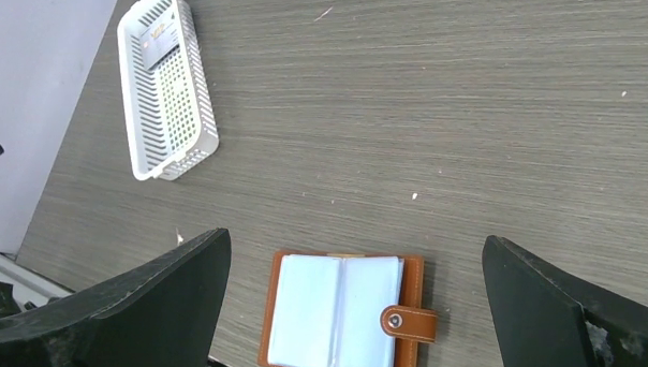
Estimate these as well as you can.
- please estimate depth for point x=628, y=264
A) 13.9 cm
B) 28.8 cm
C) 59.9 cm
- B
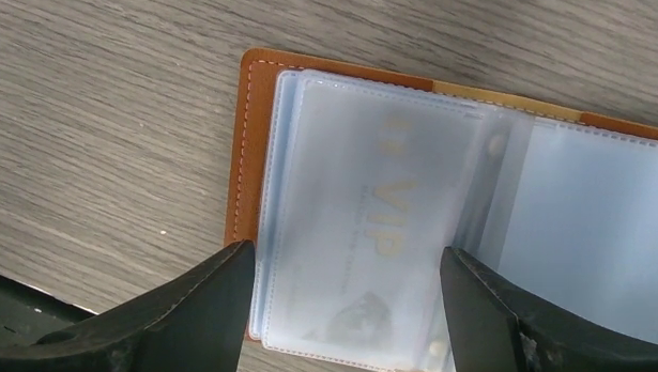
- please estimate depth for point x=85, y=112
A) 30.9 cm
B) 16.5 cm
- B
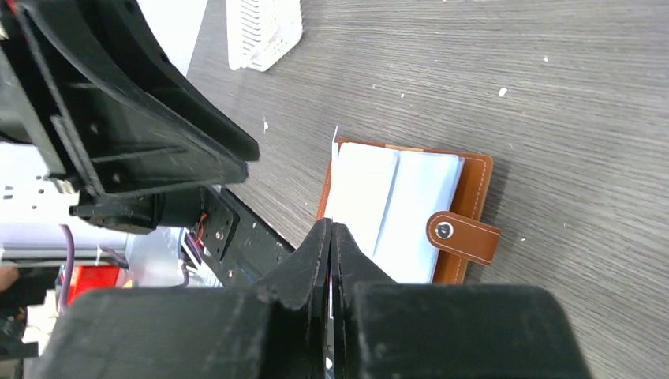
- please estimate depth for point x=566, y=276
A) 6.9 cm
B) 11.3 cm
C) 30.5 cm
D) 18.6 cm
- D
